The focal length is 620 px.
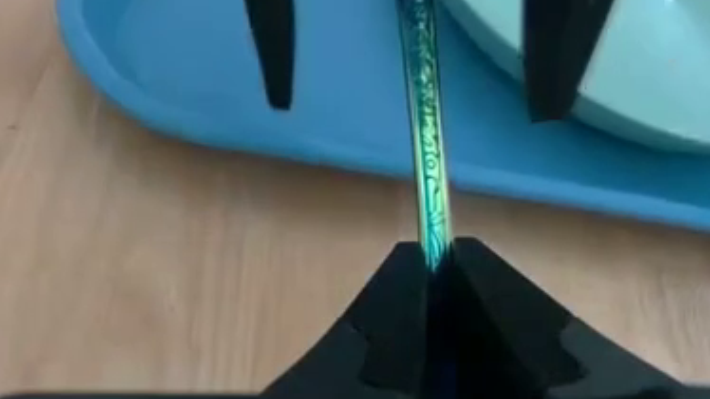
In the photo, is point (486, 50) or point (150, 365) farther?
point (486, 50)

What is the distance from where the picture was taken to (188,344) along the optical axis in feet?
0.61

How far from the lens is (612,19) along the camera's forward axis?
0.33m

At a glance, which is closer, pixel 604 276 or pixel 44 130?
pixel 44 130

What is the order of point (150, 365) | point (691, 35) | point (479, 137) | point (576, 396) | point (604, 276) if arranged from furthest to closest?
point (691, 35), point (479, 137), point (604, 276), point (150, 365), point (576, 396)

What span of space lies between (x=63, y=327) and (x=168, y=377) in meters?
0.03

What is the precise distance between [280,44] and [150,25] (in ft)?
0.54

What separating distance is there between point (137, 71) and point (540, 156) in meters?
0.17

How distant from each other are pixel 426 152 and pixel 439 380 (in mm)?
39

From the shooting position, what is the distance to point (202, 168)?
218 mm

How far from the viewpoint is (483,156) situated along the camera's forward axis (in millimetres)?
255

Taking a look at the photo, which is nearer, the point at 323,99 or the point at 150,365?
the point at 150,365

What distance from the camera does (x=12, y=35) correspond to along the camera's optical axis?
22.7 cm

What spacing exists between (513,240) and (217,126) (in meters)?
0.12

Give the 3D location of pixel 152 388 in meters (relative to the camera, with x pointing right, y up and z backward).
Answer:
(-0.057, -0.053, -0.177)

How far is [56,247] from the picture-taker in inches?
7.50

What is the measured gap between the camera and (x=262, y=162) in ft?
0.74

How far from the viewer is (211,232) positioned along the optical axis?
0.21 metres

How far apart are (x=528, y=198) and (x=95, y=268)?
149 mm

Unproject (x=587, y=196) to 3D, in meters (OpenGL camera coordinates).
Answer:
(0.087, 0.001, -0.229)

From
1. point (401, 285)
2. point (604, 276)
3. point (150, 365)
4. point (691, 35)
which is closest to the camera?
point (401, 285)

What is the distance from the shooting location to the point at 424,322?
78 mm

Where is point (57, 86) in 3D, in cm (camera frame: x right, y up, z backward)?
(-10.7, 4.1, -22.0)
